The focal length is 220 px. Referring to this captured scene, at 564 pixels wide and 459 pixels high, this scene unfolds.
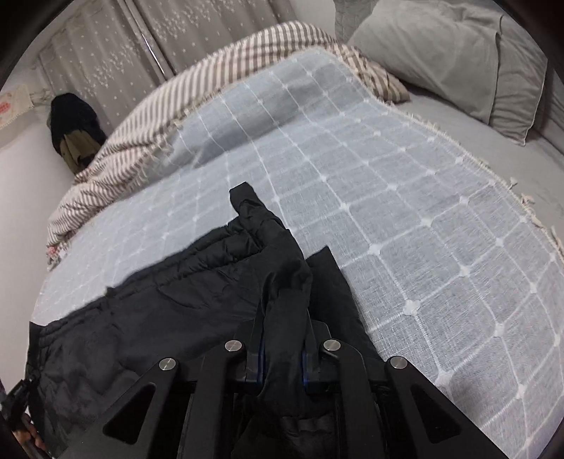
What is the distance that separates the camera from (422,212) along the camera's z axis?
209 mm

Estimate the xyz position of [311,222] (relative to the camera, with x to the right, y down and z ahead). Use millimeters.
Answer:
(33, -29, 256)

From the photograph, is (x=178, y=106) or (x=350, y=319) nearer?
(x=350, y=319)

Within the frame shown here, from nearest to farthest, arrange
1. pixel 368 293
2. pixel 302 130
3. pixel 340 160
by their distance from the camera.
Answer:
pixel 368 293 < pixel 340 160 < pixel 302 130

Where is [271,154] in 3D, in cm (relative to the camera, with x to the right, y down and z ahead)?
(-2.3, -18.0, 39.8)

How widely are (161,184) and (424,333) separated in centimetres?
65.3

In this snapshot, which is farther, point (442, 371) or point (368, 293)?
point (368, 293)

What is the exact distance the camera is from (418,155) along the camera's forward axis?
0.868 ft

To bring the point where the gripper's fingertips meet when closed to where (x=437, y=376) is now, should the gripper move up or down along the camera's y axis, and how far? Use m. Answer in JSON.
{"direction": "down", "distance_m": 0.064}

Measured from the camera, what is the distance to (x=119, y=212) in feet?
1.734

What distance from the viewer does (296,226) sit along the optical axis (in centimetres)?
25.9

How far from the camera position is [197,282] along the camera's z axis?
0.722 ft

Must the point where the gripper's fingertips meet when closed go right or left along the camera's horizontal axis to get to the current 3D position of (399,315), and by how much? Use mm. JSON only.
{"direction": "right", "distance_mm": 96}

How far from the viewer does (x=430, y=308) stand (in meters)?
0.149

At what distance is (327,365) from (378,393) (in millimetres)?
23

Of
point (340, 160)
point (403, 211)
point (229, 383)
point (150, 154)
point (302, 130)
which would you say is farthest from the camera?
point (150, 154)

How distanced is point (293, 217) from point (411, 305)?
17.2 centimetres

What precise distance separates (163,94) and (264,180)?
1.645 ft

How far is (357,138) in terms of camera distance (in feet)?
1.116

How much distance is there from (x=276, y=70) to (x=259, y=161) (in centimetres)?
28.6

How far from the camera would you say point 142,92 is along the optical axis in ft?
4.261

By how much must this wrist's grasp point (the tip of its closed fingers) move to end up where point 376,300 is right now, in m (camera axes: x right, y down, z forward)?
(0.080, 0.011, 0.044)

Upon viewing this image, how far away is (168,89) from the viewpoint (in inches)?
18.19

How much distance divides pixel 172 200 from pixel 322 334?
460mm

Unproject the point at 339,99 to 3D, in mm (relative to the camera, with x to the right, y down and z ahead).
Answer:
(134, -349, 418)

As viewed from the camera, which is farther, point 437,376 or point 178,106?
point 178,106

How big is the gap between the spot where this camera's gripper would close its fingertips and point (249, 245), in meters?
0.114
